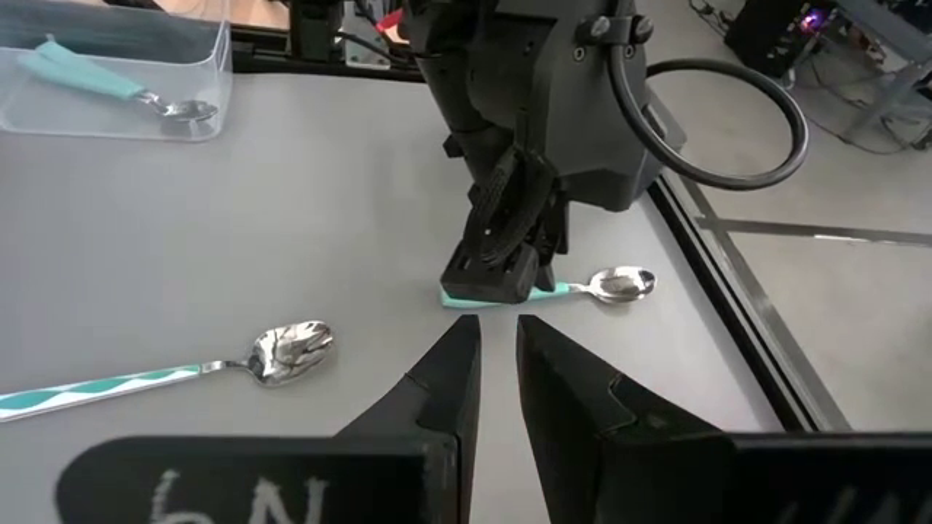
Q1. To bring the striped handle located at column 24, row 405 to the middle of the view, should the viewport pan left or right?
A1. Left.

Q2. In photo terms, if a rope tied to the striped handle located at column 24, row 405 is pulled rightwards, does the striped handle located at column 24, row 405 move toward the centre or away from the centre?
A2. Toward the centre.

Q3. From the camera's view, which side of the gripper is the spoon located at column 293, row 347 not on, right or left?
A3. Right.

